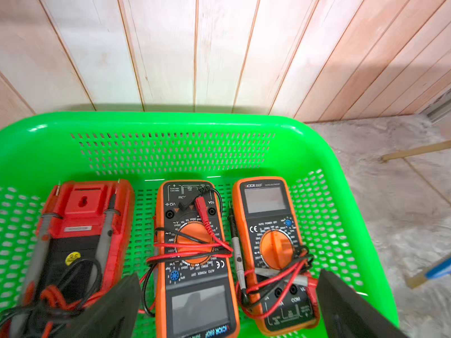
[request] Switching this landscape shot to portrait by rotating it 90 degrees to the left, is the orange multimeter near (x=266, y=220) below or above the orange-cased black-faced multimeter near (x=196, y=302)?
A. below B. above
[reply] B.
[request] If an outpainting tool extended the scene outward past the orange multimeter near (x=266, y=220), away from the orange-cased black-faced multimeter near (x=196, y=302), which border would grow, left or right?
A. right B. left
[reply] A.
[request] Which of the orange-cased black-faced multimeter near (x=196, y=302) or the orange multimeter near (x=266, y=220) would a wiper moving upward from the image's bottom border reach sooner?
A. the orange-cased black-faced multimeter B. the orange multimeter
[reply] A.
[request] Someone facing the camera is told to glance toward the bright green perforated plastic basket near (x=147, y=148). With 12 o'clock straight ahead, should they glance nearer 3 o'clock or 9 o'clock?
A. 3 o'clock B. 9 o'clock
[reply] A.
